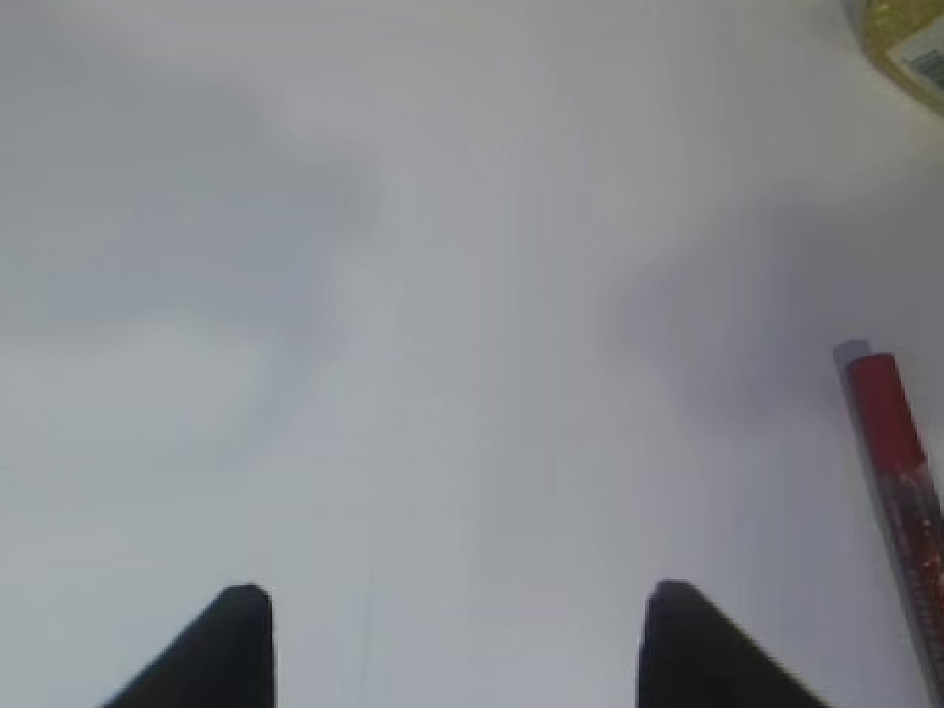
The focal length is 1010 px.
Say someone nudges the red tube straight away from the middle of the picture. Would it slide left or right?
right

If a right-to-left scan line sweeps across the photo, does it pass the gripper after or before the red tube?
after

